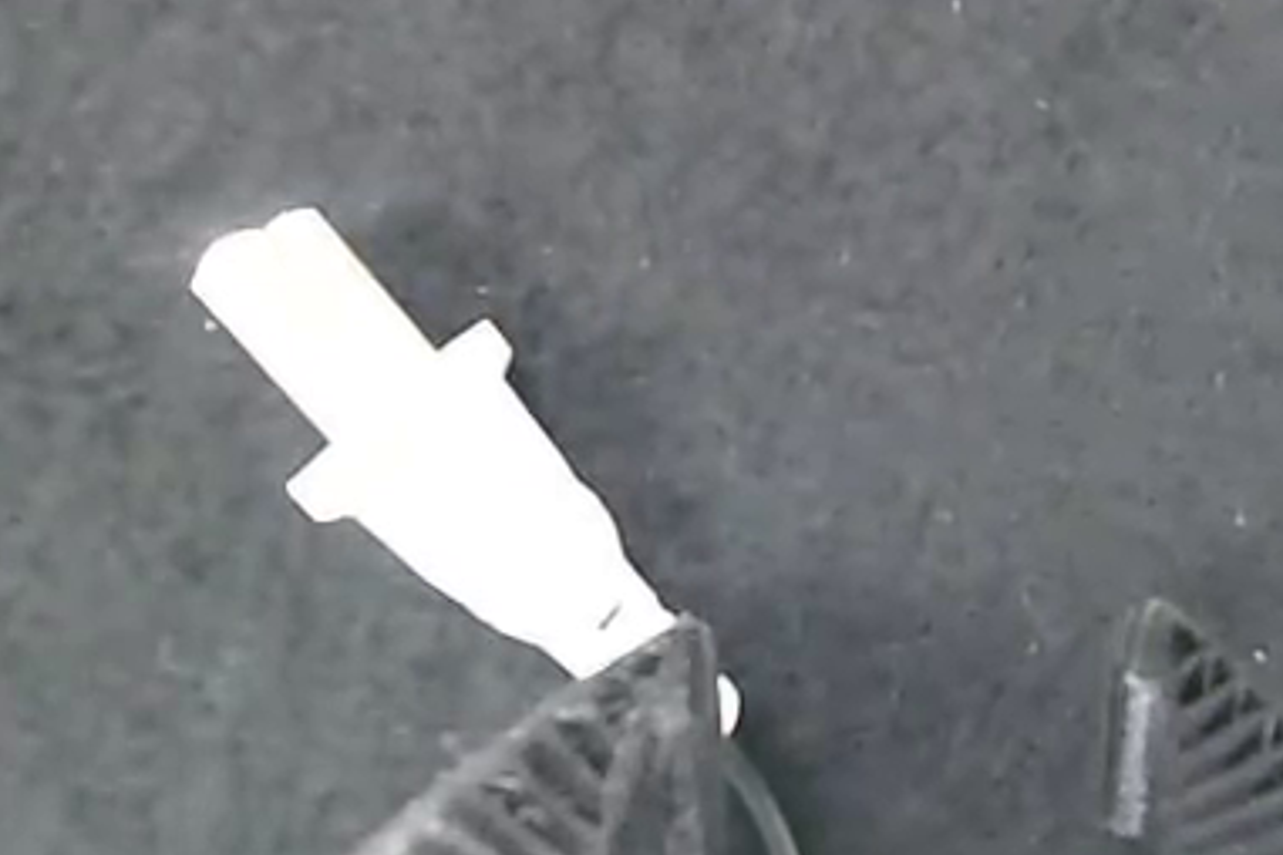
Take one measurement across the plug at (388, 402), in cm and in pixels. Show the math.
Real size ≈ 4.1 cm
Edges: (276, 216), (537, 648)
Apparent size = √((537 - 276)² + (648 - 216)²) = 505 px
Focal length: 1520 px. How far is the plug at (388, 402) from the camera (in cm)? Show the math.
Depth = focal length × real size / apparent size = 1520 × 4.1 / 505 = 12.3 cm
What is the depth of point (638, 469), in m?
0.129
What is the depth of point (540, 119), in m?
0.128
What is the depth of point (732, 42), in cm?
13.0
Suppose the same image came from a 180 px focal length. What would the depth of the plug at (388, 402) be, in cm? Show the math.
Depth = focal length × real size / apparent size = 180 × 4.1 / 505 = 1.5 cm
